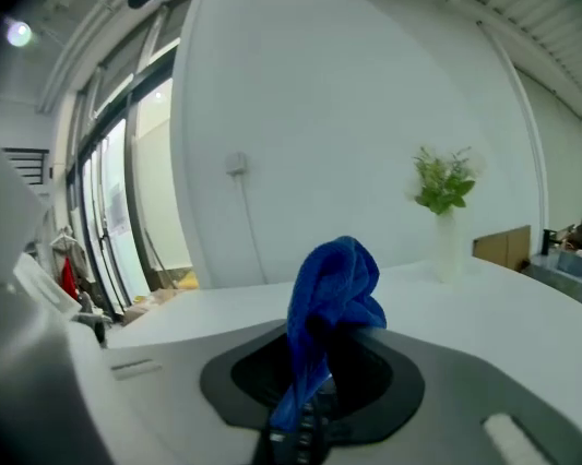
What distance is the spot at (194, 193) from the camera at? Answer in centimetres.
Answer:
77.1 cm
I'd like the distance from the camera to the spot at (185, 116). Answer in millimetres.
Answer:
720 mm
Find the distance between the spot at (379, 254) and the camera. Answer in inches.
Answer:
24.9 in
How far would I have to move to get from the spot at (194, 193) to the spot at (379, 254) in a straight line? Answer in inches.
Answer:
35.8 in
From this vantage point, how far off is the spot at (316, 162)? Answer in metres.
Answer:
0.641 m
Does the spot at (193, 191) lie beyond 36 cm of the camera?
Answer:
Yes
